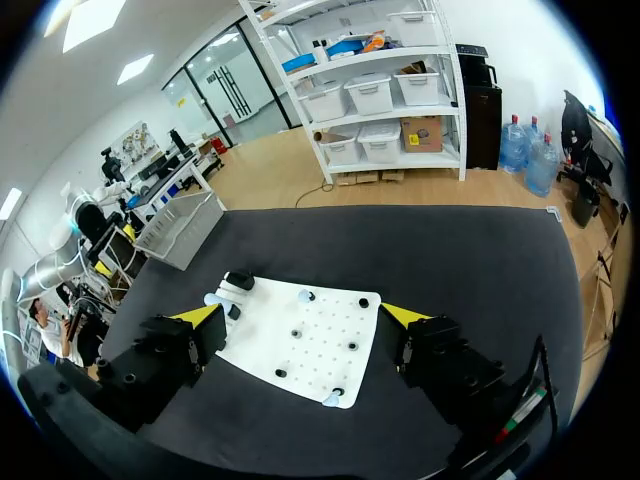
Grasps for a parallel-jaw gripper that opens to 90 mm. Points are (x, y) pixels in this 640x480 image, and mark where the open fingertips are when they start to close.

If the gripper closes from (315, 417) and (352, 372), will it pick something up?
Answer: Yes

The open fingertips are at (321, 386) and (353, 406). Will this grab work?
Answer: Yes

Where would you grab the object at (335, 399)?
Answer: [[323, 390], [350, 404]]

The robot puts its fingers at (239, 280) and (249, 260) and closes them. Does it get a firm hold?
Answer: No

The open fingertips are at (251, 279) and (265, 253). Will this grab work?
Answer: No

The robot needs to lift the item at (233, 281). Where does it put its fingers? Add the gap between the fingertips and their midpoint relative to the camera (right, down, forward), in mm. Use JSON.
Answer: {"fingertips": [[234, 299], [252, 268]], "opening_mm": 67, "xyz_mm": [-114, 90, 359]}

